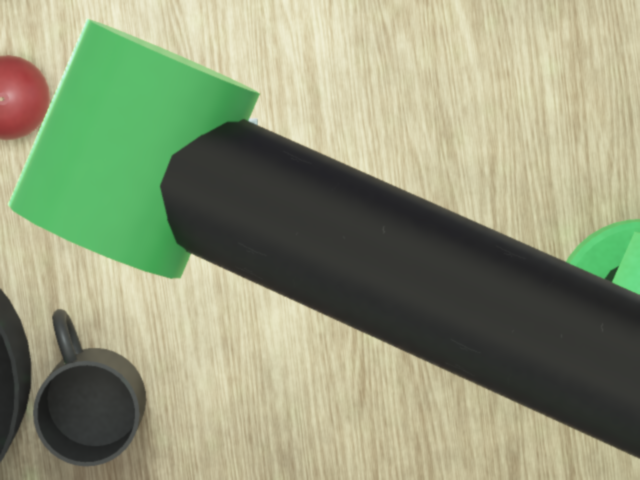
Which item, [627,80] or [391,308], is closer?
[391,308]

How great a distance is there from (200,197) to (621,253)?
68.9 centimetres

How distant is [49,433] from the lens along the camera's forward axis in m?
1.987

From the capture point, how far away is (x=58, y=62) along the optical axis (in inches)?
79.32

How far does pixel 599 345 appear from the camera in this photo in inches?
51.79

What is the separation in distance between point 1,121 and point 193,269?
18.1 cm

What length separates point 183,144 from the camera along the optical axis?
4.477ft

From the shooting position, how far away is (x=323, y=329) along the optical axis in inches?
79.93

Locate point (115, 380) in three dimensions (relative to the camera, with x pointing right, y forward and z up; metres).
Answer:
(-0.150, 2.029, -0.103)

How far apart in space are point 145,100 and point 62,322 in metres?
0.630

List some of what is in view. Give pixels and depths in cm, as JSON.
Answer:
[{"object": "mug", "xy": [88, 401], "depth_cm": 203.0}]

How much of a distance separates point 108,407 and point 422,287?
0.732m

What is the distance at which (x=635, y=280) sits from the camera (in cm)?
182.4

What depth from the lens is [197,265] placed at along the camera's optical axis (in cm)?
202.7

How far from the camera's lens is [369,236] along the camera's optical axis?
4.404 feet

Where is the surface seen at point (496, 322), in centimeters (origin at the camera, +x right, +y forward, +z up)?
(8.5, 132.6, -4.0)

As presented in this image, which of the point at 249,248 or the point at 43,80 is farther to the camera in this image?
the point at 43,80
